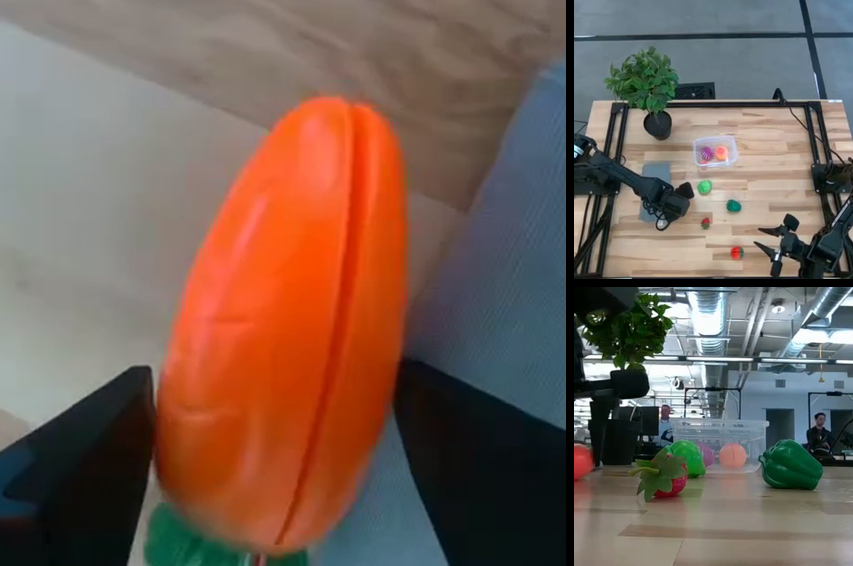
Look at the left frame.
Distance from the fingertips to the orange carrot at pixel [283, 326]: 33 millimetres.
